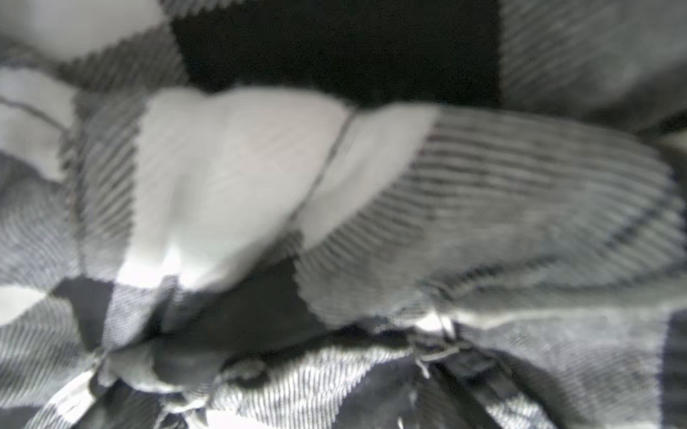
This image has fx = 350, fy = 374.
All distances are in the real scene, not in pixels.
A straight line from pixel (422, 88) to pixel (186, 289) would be 6 centimeters long.
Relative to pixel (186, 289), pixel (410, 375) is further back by 2 centimeters.
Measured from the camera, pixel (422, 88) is 7 centimeters away.
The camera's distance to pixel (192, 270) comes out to 6 centimeters.
